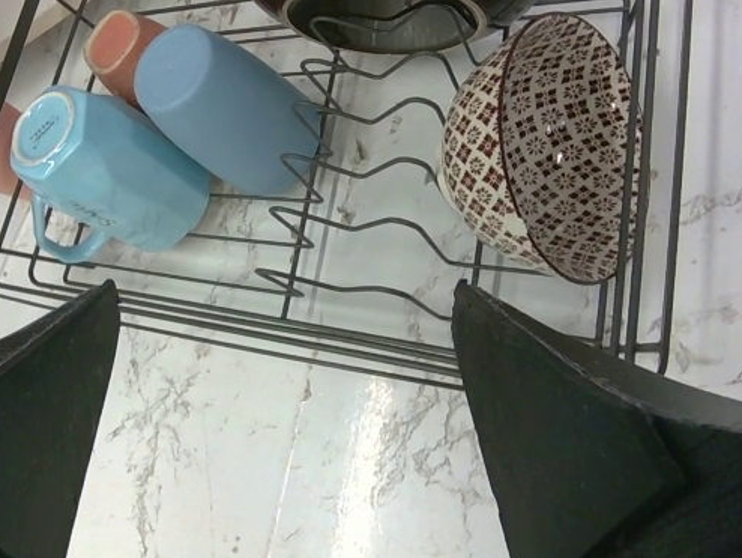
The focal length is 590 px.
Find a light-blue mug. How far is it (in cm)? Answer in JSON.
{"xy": [95, 163], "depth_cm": 32.7}
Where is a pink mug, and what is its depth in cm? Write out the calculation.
Pixel: (122, 35)
Opposite edges: (106, 86), (132, 13)
Apparent span = sqrt((132 - 106)^2 + (86 - 13)^2) = 77 px
True span ≈ 4.7 cm
Distance from the camera = focal length * true span / apparent span = 590 * 4.7 / 77 = 36.0 cm
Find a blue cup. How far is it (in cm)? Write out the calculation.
Pixel: (220, 103)
Opposite edges: (147, 47), (284, 154)
Apparent span = sqrt((284 - 147)^2 + (154 - 47)^2) = 174 px
True span ≈ 9.8 cm
Distance from the camera = focal length * true span / apparent span = 590 * 9.8 / 174 = 33.2 cm
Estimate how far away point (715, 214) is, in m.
0.288
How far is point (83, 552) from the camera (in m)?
0.390
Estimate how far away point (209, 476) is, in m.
0.366
